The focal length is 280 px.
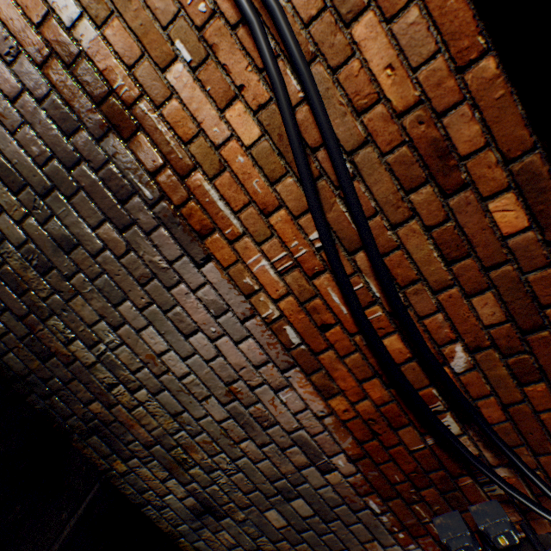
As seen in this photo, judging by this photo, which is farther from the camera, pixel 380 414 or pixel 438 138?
pixel 380 414

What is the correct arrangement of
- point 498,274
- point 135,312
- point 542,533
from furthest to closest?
point 542,533
point 135,312
point 498,274

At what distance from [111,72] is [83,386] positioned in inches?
57.5

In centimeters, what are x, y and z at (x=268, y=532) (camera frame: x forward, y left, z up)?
(163, 4, -152)

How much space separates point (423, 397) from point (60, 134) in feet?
6.21

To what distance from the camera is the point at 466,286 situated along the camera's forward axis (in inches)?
41.1

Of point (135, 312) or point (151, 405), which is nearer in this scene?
point (135, 312)

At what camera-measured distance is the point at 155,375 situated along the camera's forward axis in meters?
1.39

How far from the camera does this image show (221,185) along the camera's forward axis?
3.55 ft

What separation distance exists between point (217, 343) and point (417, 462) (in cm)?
115

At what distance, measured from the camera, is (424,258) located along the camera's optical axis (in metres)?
1.04

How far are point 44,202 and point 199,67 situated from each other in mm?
868

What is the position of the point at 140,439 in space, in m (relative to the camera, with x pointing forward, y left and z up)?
(1.52, 0.74, -0.90)

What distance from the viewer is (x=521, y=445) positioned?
1242 mm

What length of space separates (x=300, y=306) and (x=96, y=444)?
1.44 m

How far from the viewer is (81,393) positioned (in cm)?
147

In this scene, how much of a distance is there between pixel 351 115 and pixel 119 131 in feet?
2.87

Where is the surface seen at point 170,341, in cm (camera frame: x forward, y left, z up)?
(132, 51, -32)

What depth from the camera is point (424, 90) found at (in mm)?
854

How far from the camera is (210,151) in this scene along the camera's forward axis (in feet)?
3.44

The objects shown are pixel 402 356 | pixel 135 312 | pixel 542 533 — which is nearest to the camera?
pixel 402 356

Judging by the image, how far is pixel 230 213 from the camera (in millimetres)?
1109

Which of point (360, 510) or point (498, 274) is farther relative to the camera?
point (360, 510)
